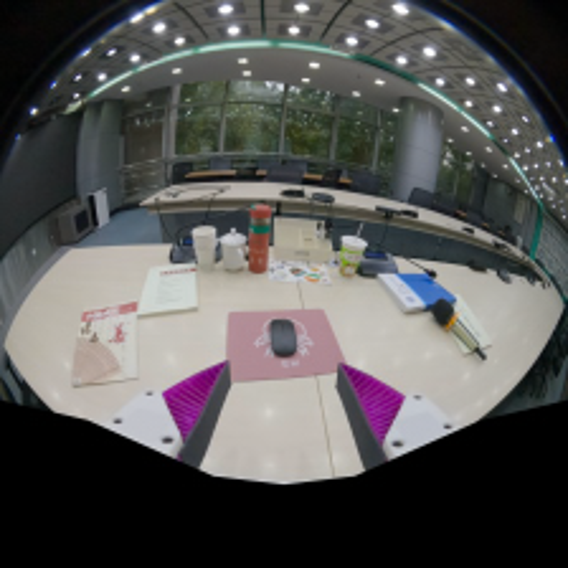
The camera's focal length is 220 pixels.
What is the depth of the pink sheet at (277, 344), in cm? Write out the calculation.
Real size ≈ 25.0 cm
Edge pixels: (228, 347), (335, 341)
Apparent size = √((335 − 228)² + (347 − 341)²) = 107 px
Distance from the camera = focal length × real size ÷ apparent size = 220 × 25.0 ÷ 107 = 51.4 cm
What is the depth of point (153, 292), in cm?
58.4
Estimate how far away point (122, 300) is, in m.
0.55
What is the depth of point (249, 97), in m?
3.65
